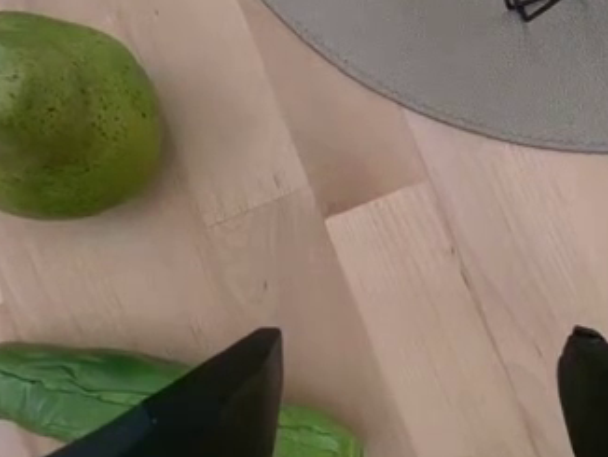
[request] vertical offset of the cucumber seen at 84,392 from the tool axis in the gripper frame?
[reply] Down by 65 millimetres.
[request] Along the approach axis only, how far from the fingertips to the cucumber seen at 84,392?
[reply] 88 millimetres.
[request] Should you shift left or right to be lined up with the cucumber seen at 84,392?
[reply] Left.
